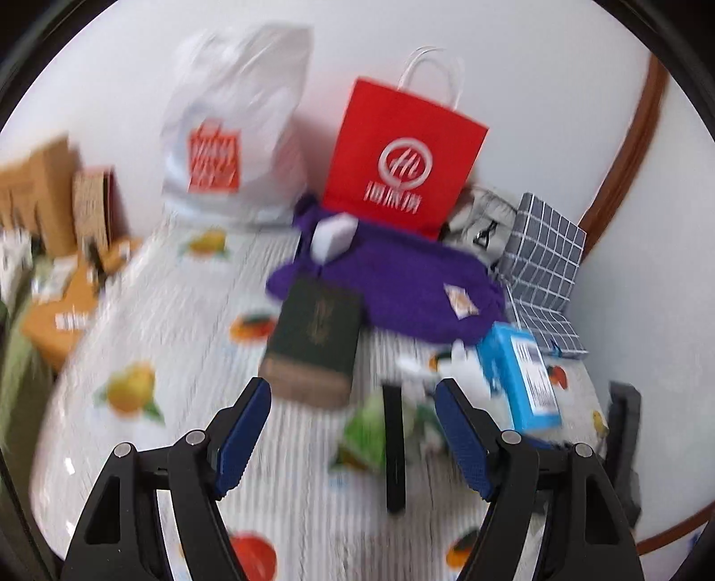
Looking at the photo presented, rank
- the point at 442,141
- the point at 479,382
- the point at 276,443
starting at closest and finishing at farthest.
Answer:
the point at 276,443
the point at 479,382
the point at 442,141

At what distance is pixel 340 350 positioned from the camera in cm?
24.0

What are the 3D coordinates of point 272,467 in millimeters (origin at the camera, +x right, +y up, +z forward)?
(-72, -139, 209)

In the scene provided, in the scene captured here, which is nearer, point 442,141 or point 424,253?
point 442,141

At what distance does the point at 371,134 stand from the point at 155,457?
0.44 m

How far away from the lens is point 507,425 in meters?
0.25

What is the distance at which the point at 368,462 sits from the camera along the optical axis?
0.22 metres

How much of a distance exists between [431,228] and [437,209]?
0.04 metres

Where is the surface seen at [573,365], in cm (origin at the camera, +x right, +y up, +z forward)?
(47.2, -11.8, 44.1)

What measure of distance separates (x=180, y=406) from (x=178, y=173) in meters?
0.33

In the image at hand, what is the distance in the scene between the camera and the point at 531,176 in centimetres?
49.8

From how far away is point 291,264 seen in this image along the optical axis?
1.087 ft

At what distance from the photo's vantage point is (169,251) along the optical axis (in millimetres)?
333

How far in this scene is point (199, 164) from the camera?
11.59 inches

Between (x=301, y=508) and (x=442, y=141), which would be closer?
(x=301, y=508)

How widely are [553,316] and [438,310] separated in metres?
0.35

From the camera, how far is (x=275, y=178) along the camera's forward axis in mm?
340

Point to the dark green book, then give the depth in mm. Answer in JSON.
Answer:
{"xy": [313, 335], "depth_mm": 242}
